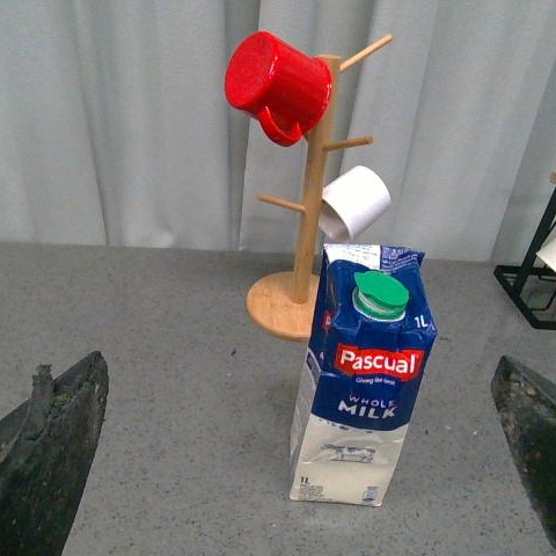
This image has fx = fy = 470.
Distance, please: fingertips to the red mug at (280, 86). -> 13.1 in.
